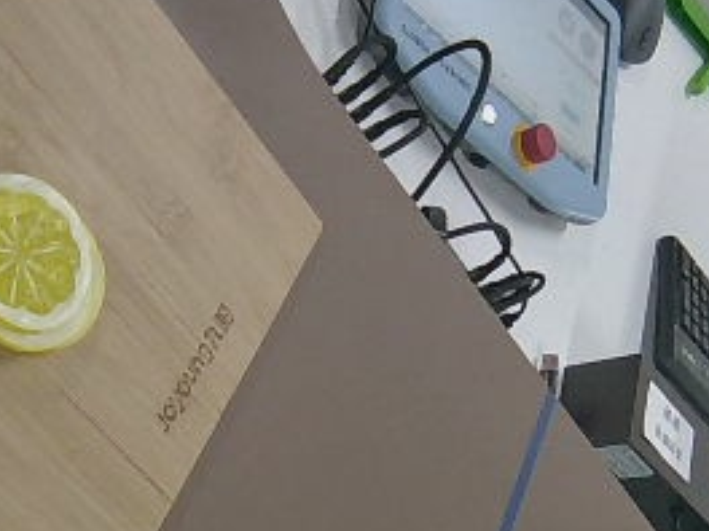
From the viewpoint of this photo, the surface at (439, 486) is 67.2 cm away.
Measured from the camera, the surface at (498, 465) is 72.0 cm away.
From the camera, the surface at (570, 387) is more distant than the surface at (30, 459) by 53.5 cm.
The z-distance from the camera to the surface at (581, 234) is 106.2 cm.
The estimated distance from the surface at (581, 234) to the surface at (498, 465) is 38.5 cm.
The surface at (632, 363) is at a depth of 97.4 cm.
